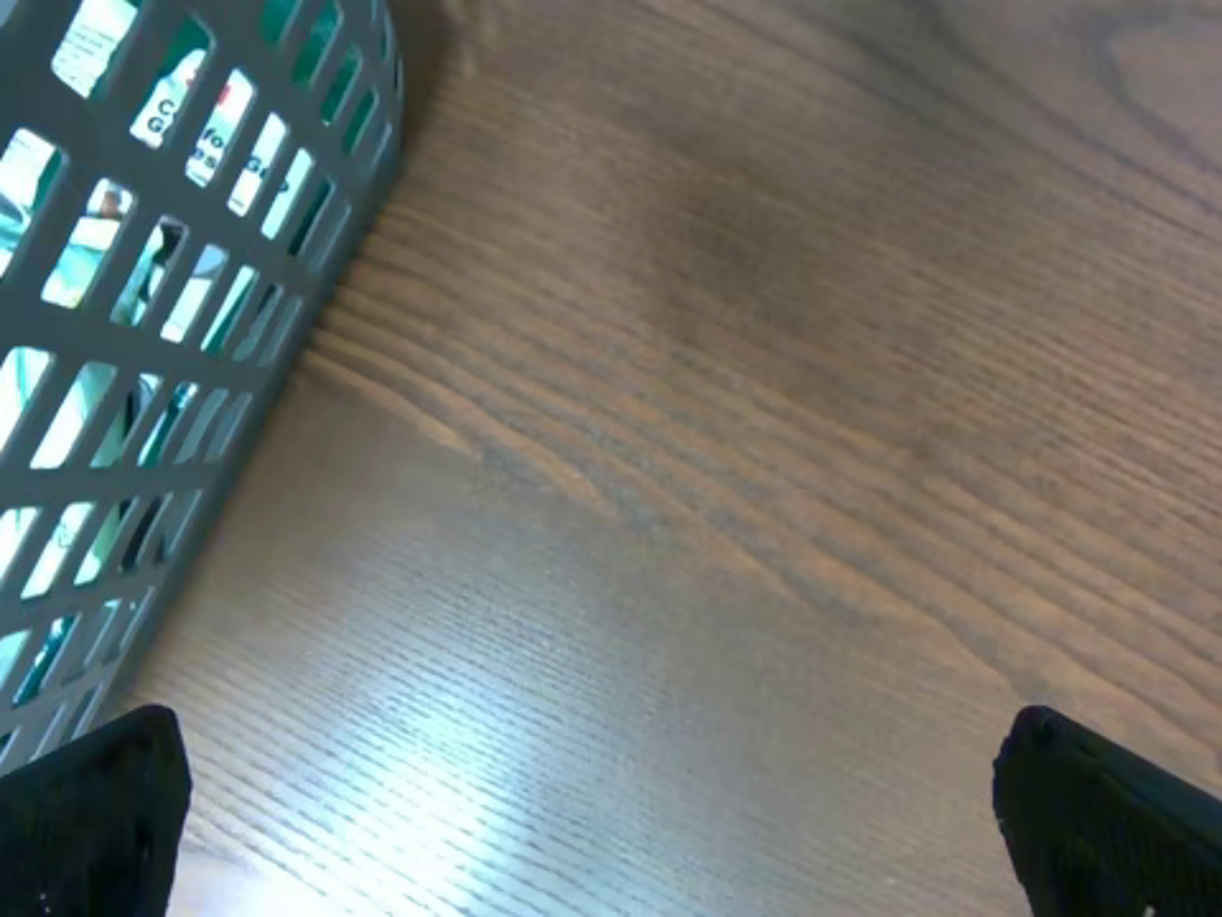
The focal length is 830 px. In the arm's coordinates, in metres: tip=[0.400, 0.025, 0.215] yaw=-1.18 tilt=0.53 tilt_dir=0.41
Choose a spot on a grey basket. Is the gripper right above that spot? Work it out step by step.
Grey basket: pixel (164, 352)
Where the gripper would land: (601, 590)
Offset right in the image ≈ -0.118 m
Offset up in the image ≈ 0.071 m
Image right, in the arm's axes = (cos(yaw), sin(yaw)) = (cos(-1.18), sin(-1.18)) = (0.381, -0.925)
Image up, in the arm's axes = (-sin(yaw), cos(yaw)) = (0.925, 0.381)
Move = offset right * image right + offset up * image up = -0.118 * (0.381, -0.925) + 0.071 * (0.925, 0.381) = (0.021, 0.136) m
Target = tip + move = (0.400, 0.025) + (0.021, 0.136) = (0.421, 0.161) m
Length of the move = sqrt(0.021^2 + 0.136^2) = 0.138 m
Lined up (within 0.02 m)? 0.138 >= 0.02, so no
